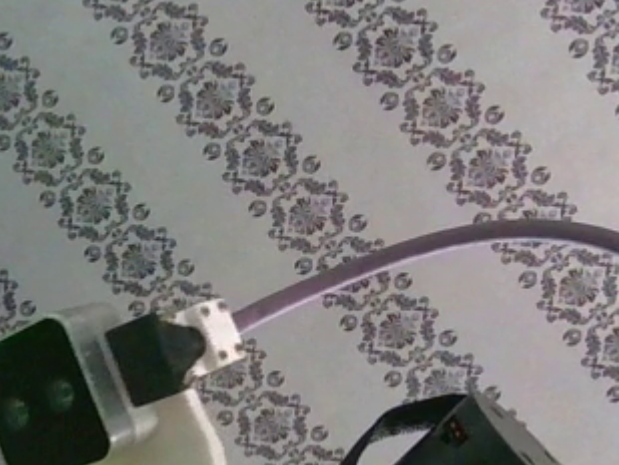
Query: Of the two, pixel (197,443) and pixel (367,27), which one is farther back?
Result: Pixel (367,27)
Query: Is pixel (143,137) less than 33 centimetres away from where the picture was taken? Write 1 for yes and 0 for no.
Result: 0
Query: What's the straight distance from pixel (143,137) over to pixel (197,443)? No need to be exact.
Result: ~47 centimetres
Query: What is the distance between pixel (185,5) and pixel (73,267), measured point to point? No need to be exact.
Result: ~23 centimetres
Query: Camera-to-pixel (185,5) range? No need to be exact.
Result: ~64 centimetres
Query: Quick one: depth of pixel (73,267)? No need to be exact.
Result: ~66 centimetres
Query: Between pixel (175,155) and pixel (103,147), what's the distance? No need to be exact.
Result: ~6 centimetres
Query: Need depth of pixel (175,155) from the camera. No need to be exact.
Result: ~65 centimetres
